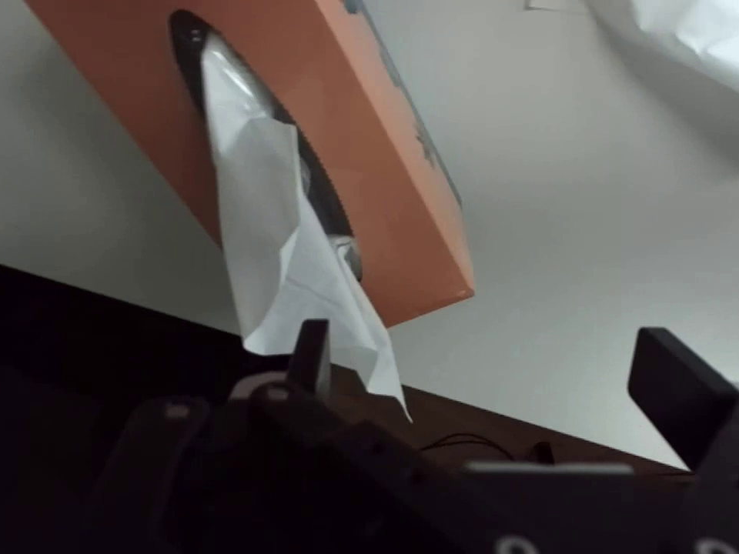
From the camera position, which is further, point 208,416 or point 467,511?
point 208,416

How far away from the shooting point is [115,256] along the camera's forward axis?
0.471m

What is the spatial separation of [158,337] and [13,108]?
12.75 inches

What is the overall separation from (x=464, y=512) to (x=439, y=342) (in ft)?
1.421

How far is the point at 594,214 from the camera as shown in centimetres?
42.3

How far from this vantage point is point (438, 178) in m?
0.344

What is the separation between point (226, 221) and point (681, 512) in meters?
0.196

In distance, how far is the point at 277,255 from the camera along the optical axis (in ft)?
0.694

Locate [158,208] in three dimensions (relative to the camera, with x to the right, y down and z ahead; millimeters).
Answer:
(-164, -54, 443)

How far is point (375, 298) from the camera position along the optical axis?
1.067 feet

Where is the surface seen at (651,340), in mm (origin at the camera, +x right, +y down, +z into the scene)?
(75, 17, 149)

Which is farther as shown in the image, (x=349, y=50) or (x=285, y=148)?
(x=349, y=50)

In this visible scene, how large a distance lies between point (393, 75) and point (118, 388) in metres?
0.489

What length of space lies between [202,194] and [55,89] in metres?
0.185

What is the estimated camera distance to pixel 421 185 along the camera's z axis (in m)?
0.295

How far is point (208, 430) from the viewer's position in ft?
0.355

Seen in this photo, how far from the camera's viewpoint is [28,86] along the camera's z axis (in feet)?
1.296

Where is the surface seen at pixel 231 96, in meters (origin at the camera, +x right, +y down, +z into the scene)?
(-0.062, -0.081, 0.255)

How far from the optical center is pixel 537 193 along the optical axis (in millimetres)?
417

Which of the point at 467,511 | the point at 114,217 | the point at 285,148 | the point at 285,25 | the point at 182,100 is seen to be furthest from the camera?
the point at 114,217

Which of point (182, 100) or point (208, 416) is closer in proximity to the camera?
point (208, 416)

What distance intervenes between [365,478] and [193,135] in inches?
9.20

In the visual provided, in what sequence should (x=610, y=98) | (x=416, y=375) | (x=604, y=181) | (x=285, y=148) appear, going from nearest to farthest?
(x=285, y=148) < (x=610, y=98) < (x=604, y=181) < (x=416, y=375)
